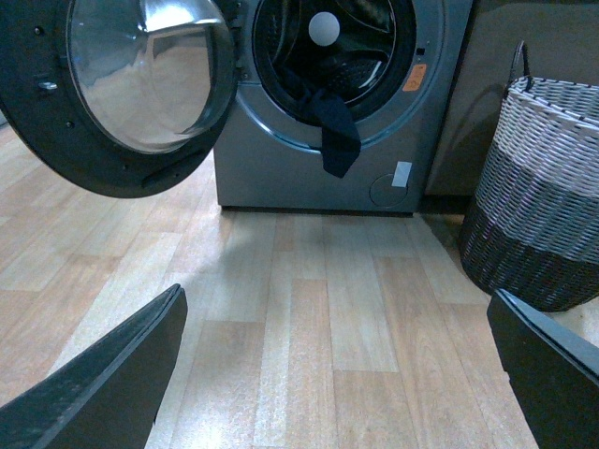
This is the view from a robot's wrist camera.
Query: Is the point at column 234, row 429 nearer the camera than the point at column 195, row 339, or is it the reverse?
Result: the point at column 234, row 429
Query: Is the point at column 449, row 413 nearer the camera than the point at column 318, row 251, or is it the reverse?
Result: the point at column 449, row 413
Query: Is the point at column 555, row 211 nearer the camera than the point at column 460, row 261, or is it the reverse?
Result: the point at column 555, row 211
Query: depth from camera for the point at column 299, row 253
Use mm.
Result: about 1003 mm
Query: Checking: how far is the point at column 195, row 339 from the point at column 234, row 429, in mm?
Result: about 209 mm
